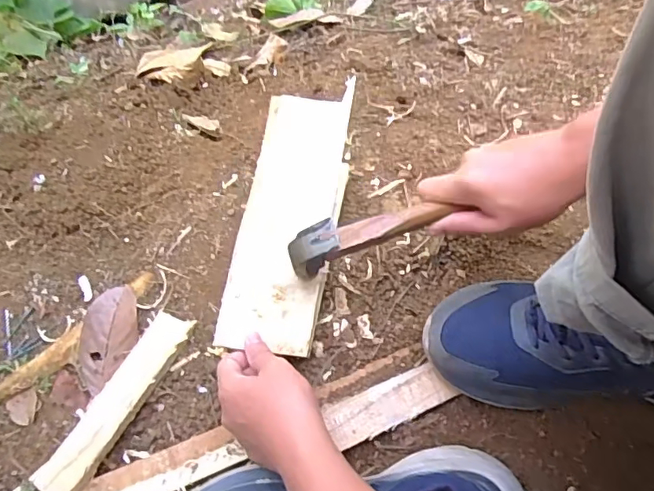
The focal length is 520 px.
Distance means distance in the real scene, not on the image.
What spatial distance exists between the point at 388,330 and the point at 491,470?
150 millimetres

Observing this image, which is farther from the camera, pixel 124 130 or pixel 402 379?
pixel 124 130

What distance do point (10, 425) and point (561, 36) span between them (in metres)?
0.836

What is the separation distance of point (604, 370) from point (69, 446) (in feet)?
1.528

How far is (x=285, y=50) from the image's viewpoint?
3.022 feet

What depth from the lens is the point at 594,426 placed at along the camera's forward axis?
46.8 cm

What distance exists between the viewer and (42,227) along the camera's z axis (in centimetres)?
58.8

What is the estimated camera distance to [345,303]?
1.718 ft

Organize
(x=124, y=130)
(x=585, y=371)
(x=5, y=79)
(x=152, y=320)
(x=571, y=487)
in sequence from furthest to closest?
(x=5, y=79) → (x=124, y=130) → (x=152, y=320) → (x=571, y=487) → (x=585, y=371)

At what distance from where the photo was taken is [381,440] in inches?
18.95

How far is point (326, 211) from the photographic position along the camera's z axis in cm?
52.4

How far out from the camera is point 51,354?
1.724 ft

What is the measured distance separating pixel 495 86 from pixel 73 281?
559mm

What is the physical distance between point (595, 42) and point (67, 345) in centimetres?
76.0

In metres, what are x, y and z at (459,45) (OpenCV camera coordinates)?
(0.198, -0.299, 0.775)

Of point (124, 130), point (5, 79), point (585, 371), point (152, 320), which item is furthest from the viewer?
point (5, 79)

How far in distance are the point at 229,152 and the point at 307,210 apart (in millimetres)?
180

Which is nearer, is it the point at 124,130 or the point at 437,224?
the point at 437,224

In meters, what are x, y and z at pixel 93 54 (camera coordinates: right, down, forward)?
(-0.588, -0.480, 1.311)

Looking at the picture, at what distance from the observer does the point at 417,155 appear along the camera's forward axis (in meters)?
0.600

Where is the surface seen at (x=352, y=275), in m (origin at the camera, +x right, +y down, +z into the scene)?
(0.026, 0.031, 0.534)

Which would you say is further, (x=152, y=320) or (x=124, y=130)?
(x=124, y=130)

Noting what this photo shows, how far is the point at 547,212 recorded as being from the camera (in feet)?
1.342
